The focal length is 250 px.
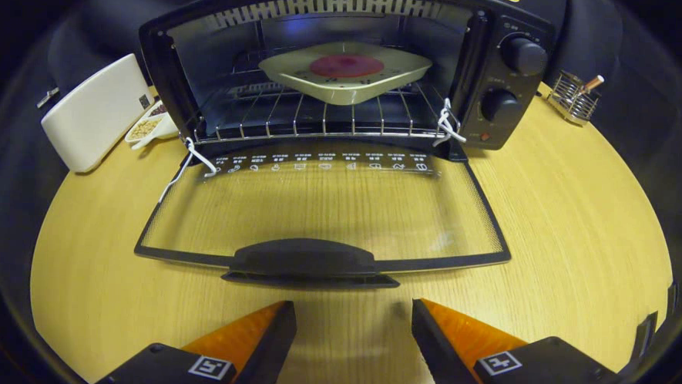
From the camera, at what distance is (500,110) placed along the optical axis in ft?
0.57

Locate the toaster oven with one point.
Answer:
(343,73)

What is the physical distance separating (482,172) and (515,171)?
55mm

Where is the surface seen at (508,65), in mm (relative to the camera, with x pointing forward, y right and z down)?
(141, 128, -117)

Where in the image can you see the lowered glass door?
[327, 205]

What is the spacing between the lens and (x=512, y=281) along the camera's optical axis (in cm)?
15.9

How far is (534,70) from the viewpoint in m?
0.13

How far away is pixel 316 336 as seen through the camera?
144 mm

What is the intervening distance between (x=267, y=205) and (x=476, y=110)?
8.38 inches

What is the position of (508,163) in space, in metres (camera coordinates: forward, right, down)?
(0.265, 0.209, -0.044)

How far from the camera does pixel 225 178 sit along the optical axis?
0.823ft

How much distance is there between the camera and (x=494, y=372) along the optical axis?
5.0 centimetres

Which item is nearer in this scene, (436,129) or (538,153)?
(436,129)

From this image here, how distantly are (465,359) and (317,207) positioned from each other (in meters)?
0.18

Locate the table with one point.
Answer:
[581,227]

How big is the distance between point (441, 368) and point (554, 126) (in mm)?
505

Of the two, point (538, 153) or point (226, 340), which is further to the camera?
point (538, 153)

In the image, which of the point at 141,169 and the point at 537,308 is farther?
the point at 141,169

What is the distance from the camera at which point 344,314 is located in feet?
0.51

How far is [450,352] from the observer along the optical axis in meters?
0.08
